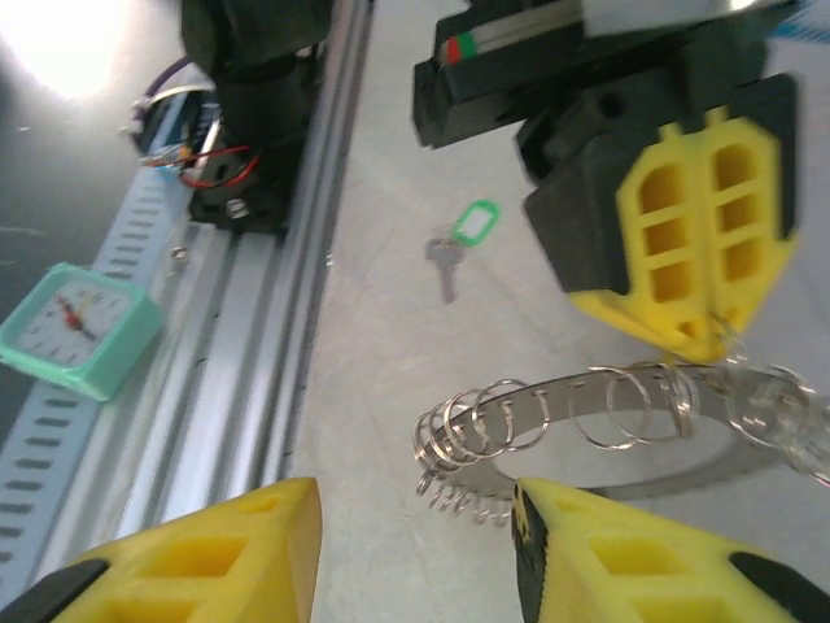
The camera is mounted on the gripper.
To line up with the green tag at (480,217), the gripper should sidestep right.
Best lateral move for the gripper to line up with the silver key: right.
